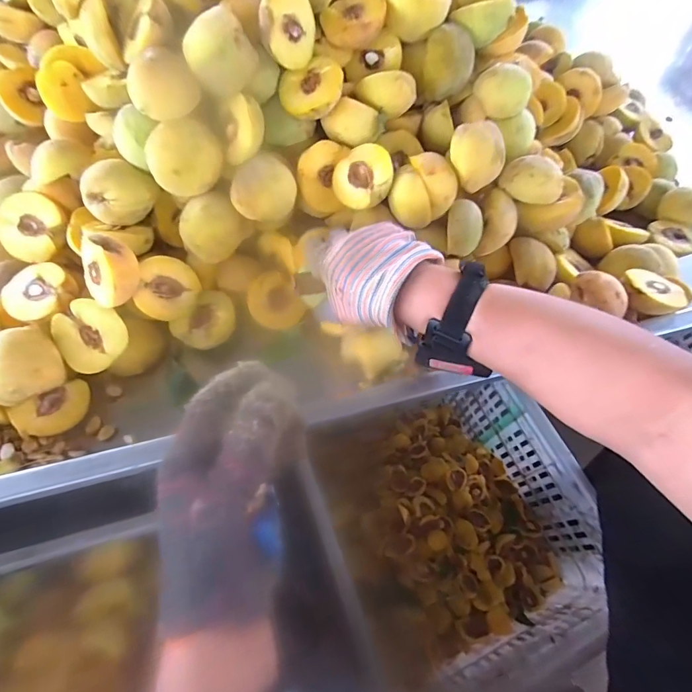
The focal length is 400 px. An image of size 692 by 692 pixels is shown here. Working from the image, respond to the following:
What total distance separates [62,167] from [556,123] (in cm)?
64.4

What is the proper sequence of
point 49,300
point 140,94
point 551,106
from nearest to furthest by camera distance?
point 140,94 → point 49,300 → point 551,106

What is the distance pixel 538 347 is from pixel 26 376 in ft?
1.439

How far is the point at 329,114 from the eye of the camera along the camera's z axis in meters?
0.407

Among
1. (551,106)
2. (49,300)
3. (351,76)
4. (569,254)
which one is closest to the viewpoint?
(49,300)

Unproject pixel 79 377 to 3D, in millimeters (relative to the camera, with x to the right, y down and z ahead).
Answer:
(-274, 32, 406)

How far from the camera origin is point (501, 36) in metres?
0.448

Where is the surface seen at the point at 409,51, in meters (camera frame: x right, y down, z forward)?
(0.069, -0.320, 0.429)

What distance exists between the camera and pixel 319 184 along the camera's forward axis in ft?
1.403

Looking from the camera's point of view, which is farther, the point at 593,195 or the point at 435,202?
the point at 593,195

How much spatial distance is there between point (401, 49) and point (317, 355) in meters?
0.349

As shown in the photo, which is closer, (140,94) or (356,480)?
(140,94)

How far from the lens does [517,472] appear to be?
646mm

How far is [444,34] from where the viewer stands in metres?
0.417

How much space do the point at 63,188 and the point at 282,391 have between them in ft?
1.233

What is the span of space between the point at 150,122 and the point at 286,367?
285 millimetres

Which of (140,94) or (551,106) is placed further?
(551,106)

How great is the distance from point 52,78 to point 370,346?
1.398 feet

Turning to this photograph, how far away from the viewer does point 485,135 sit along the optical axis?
1.259 feet

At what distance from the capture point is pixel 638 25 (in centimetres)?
135.8

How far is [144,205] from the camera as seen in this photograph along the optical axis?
41.5cm

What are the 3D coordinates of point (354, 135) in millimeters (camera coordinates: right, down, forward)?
(10, -226, 426)

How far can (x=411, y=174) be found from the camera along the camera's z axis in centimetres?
39.7
